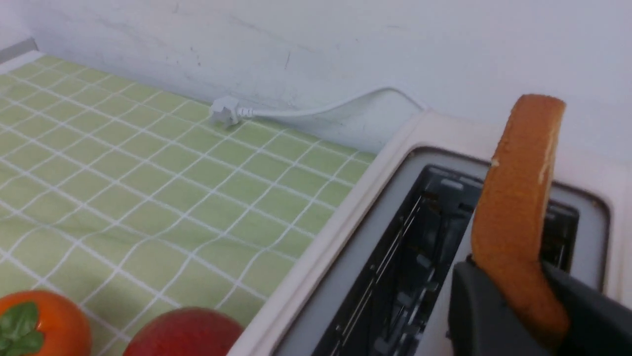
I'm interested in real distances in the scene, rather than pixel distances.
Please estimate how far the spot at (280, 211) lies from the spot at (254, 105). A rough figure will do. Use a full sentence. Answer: The straight-line distance between the spot at (280, 211) and the spot at (254, 105) is 8 in.
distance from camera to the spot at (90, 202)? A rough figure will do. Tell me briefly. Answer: The depth at the spot at (90, 202) is 19 in.
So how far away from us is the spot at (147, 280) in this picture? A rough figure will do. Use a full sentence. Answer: Seen from the camera, the spot at (147, 280) lies at a depth of 15 in.
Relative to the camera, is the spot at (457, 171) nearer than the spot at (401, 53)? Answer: Yes
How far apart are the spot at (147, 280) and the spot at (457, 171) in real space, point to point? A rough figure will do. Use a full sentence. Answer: Taking depth into account, the spot at (147, 280) and the spot at (457, 171) are 11 in apart.
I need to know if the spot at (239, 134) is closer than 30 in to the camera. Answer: Yes
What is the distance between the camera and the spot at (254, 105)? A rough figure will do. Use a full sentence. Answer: The camera is separated from the spot at (254, 105) by 24 in.
